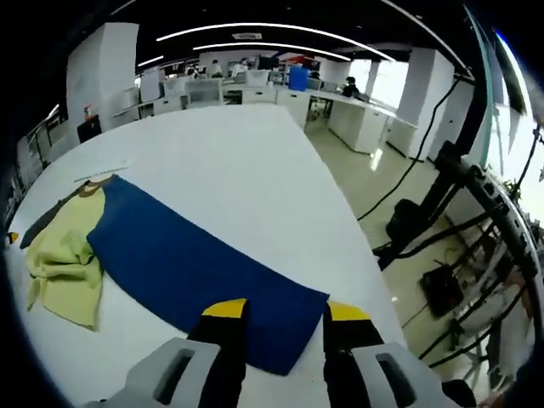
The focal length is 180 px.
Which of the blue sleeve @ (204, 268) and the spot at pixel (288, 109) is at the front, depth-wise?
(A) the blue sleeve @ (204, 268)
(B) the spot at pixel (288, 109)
(A)
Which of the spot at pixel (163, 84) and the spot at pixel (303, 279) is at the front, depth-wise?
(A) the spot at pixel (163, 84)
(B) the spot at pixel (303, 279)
(B)
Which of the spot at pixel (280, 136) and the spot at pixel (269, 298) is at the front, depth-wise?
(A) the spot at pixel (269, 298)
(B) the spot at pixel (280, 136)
(A)
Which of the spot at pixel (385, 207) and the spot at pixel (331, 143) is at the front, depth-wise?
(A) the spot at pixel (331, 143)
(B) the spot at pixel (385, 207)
(B)
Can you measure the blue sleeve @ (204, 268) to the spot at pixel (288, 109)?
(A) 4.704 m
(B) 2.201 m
(B)
